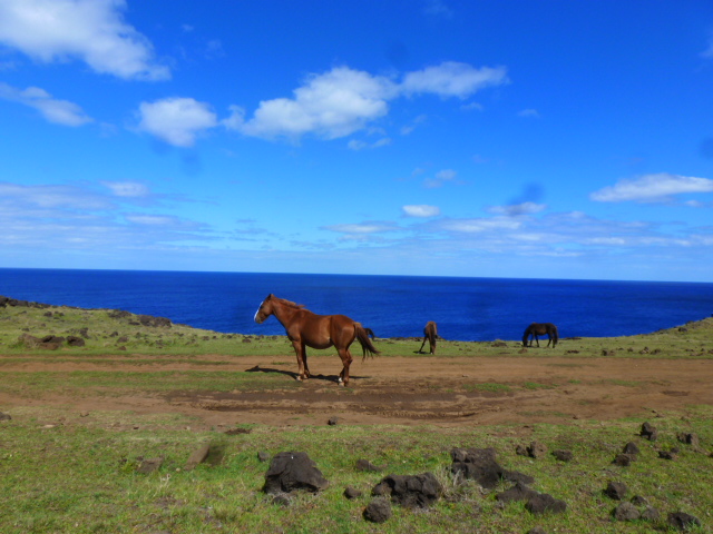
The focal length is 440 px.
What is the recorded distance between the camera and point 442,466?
8.06 metres

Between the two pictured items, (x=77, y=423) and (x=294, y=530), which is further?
(x=77, y=423)

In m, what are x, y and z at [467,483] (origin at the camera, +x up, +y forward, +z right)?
(-3.66, 7.41, 1.87)

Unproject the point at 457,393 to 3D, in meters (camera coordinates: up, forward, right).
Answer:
(-4.54, 15.77, 3.62)

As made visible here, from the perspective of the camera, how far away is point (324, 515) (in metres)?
6.55

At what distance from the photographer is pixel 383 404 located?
14227 millimetres

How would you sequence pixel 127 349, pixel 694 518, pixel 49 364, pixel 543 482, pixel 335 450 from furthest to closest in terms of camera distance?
pixel 127 349 → pixel 49 364 → pixel 335 450 → pixel 543 482 → pixel 694 518

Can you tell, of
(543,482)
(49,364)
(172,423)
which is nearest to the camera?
(543,482)

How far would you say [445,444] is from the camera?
950cm

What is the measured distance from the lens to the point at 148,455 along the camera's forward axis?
28.9ft

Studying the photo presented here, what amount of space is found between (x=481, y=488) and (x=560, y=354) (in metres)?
22.0

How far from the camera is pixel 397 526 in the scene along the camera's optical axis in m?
6.26

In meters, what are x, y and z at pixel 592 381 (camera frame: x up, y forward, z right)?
(-4.67, 17.95, 9.64)

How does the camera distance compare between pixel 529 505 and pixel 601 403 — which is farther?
pixel 601 403

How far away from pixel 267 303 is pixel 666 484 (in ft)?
46.5

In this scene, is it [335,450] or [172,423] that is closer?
[335,450]

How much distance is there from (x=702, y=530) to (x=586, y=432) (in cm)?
446

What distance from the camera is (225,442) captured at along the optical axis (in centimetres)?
965

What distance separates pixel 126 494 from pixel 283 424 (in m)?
4.94

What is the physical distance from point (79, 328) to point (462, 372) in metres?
27.9

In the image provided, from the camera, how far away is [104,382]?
16.3 meters

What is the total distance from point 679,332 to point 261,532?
46.8 metres

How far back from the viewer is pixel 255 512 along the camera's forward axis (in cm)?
660
